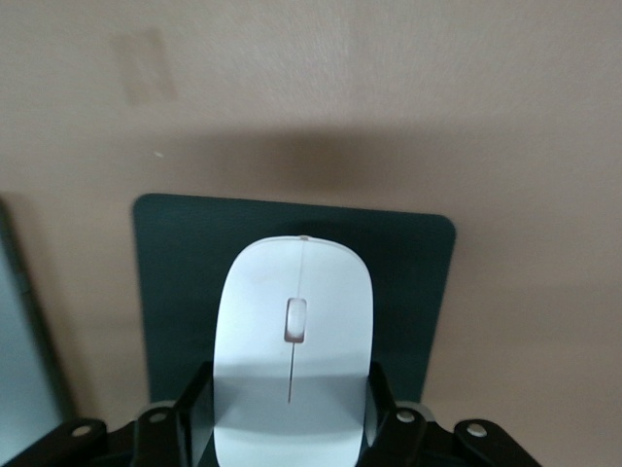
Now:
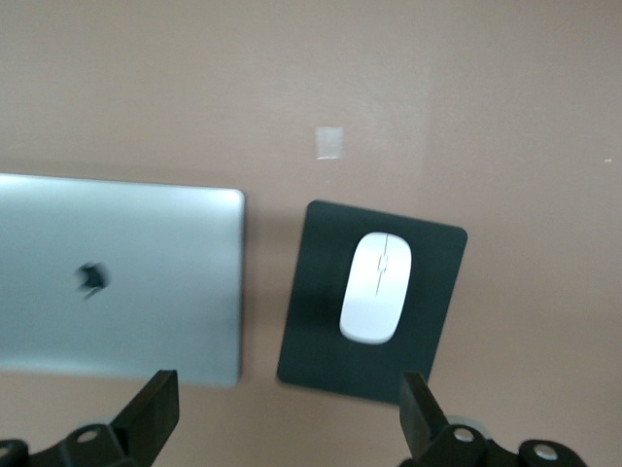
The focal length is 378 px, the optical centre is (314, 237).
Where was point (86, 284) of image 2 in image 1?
out of view
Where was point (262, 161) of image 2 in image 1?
[17, 125]
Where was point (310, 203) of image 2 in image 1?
[137, 201]
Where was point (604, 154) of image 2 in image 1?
out of view
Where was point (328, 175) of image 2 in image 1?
[158, 141]
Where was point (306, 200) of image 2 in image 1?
[129, 197]
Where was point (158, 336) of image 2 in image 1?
out of view
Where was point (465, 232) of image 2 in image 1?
[452, 223]
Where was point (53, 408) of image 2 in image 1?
out of view
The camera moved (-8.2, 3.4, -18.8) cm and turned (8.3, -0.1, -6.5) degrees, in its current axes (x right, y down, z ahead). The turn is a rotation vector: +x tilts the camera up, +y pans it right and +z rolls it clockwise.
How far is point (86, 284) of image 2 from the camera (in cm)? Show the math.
Match in image 1: out of view, so can't triangulate
Depth ≈ 38.5 cm
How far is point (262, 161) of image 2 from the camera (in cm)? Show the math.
Match in image 1: (17, 125)
Lens distortion: small
With the camera's turn undone = (17, 125) rotated by (-8.3, 0.1, 6.5) degrees = (40, 151)
Parallax in x = 40 − 262 = -222 px
Pixels from centre = 40 − 314 = -274 px
Depth = (focal length × move right − pixels from centre × move ahead) ÷ parallax = (378 × (-8.2) − (-274) × (-18.8)) ÷ (-222) = (-3099.6 − 5151.2) ÷ (-222) = -8250.8 ÷ (-222) = 37.2 cm
